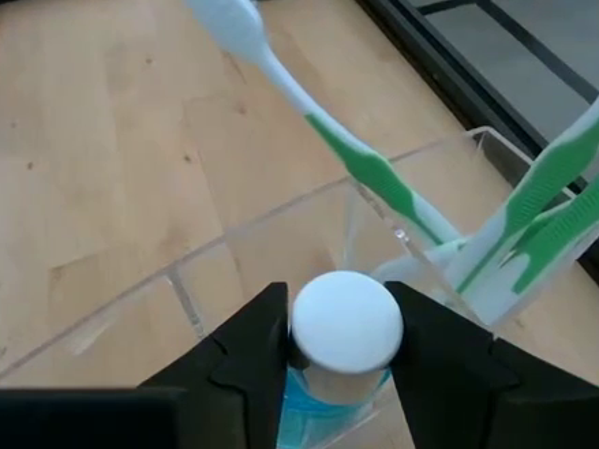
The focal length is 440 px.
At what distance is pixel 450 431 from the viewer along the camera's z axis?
0.07 meters

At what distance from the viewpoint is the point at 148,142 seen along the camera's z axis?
0.28 metres

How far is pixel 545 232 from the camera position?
14.0cm

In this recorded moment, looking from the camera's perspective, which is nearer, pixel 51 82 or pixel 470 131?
pixel 470 131

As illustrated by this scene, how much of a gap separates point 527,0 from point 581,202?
6.989 feet

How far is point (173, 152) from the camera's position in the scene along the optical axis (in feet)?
0.90

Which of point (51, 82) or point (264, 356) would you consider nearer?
point (264, 356)

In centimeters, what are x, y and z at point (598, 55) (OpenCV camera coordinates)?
(109.3, -62.0, 161.4)

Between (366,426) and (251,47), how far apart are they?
151mm

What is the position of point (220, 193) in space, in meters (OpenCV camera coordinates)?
(-0.046, -0.018, 0.254)

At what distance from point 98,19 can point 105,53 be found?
0.172 feet

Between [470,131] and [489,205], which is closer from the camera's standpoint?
[489,205]

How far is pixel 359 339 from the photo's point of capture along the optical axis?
0.283 ft

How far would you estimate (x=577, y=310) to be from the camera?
0.20 metres

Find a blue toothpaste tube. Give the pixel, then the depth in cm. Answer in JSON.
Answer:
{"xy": [334, 351], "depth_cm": 8.4}

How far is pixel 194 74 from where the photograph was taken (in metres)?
0.32

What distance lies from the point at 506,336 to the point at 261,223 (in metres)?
0.13

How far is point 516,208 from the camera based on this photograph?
13.2 cm
